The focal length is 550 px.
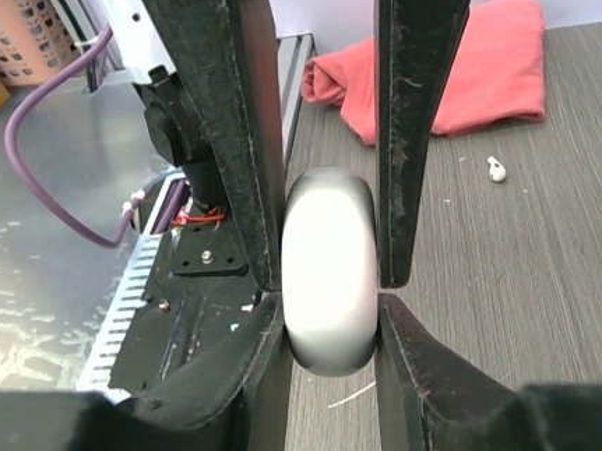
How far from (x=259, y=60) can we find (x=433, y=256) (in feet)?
1.112

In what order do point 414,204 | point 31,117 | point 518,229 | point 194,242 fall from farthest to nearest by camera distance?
1. point 31,117
2. point 194,242
3. point 518,229
4. point 414,204

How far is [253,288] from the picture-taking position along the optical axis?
44.6 cm

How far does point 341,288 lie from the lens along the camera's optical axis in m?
0.109

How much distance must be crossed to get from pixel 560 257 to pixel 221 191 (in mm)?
286

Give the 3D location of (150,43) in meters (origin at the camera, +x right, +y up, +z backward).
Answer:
(-0.104, 0.126, -0.391)

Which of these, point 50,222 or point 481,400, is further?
point 50,222

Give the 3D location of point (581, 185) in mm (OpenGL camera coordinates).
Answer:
(232, 34, -437)

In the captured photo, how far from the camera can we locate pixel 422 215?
45.6 centimetres

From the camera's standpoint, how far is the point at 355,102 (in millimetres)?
555

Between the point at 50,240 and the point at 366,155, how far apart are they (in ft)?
1.044

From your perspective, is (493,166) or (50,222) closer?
(493,166)

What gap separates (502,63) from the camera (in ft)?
1.749

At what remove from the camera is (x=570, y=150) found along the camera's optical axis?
0.468 meters

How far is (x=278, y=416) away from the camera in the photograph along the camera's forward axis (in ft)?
0.371

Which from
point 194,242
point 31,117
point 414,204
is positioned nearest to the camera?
point 414,204

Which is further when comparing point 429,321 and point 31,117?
point 31,117

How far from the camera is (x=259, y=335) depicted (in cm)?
10.9

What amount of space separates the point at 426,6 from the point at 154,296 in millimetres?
408

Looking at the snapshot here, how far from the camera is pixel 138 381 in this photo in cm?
40.4

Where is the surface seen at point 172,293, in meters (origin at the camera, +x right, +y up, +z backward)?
(-0.105, -0.057, -0.459)

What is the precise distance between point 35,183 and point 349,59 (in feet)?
1.086

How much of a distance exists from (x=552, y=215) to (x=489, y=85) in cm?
16.2
